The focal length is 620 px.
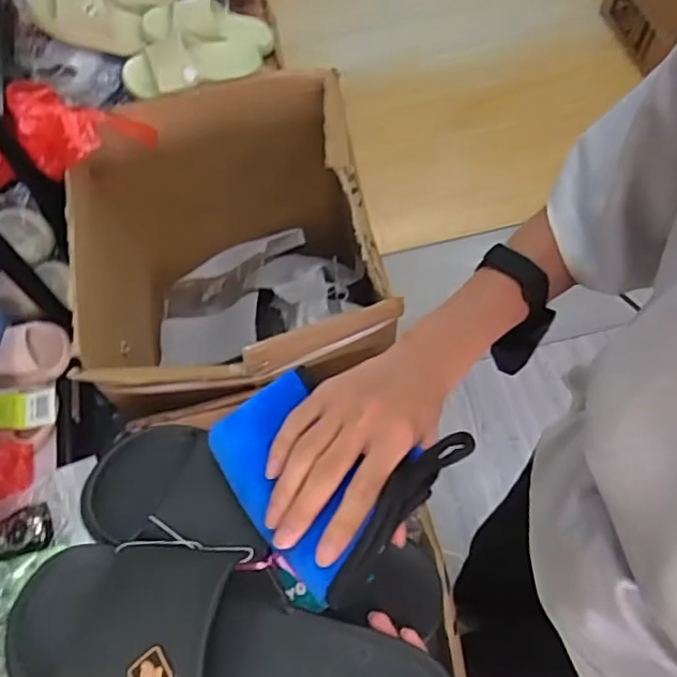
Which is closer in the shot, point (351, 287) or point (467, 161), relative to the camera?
point (351, 287)

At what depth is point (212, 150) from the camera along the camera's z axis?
116.1 cm

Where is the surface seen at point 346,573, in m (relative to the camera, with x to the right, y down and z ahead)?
(0.005, 0.145, 0.383)

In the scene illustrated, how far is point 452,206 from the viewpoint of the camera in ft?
7.557

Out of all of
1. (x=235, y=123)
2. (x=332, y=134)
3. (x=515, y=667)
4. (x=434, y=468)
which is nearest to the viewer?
(x=434, y=468)

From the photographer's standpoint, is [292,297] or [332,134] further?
[292,297]

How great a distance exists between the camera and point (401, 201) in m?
2.241

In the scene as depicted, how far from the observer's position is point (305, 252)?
4.707ft

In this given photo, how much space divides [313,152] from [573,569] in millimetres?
916

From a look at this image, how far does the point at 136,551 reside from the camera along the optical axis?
411mm

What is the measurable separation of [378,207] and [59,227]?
1.331 m

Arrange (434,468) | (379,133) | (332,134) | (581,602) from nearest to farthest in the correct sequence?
(434,468) < (581,602) < (332,134) < (379,133)

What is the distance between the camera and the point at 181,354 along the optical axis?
1.412 metres

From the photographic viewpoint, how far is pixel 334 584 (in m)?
0.380

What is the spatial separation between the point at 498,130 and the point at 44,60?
1535 millimetres

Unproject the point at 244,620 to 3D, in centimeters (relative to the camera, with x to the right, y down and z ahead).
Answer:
(-6.1, 18.2, 40.0)

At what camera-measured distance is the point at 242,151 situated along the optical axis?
1.177 m

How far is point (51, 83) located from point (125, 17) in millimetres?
175

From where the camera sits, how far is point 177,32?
1.072m

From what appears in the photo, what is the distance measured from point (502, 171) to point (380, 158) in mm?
474

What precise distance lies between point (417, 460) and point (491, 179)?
80.16 inches

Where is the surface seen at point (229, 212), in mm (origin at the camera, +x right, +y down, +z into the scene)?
(-229, -265, 1307)

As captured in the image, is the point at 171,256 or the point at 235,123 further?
the point at 171,256
